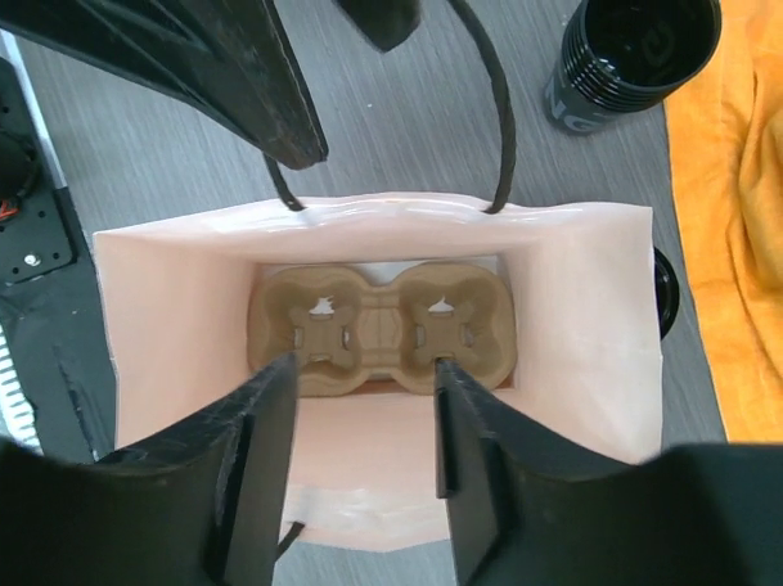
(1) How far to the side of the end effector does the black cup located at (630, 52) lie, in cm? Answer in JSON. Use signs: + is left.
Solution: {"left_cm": -20.2}
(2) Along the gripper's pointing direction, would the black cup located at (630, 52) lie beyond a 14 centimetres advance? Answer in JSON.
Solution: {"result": true}
